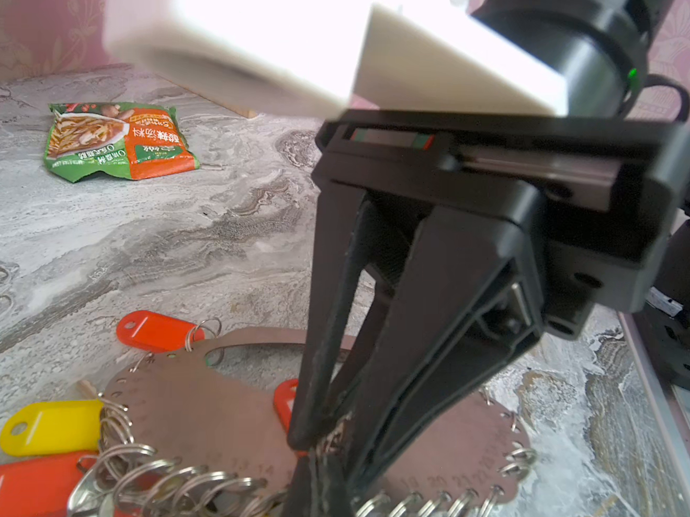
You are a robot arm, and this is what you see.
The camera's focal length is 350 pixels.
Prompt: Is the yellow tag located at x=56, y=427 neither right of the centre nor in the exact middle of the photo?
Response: yes

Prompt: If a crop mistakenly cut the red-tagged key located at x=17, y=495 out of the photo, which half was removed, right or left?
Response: left

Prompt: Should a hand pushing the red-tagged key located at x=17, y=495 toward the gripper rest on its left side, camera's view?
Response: yes

